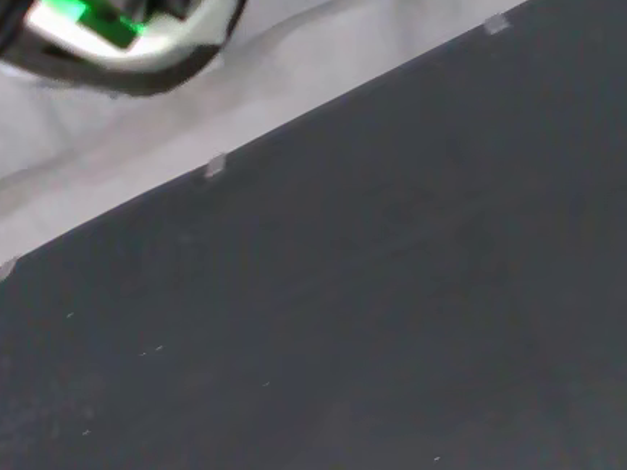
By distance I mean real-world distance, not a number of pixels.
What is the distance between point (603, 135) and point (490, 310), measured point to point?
around 16.4cm
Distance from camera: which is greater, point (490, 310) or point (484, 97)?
point (484, 97)
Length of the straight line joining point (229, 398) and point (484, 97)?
around 32.6cm
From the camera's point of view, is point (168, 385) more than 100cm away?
no
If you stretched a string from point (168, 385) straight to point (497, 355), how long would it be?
around 23.8cm
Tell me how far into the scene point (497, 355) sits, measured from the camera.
around 44.0cm
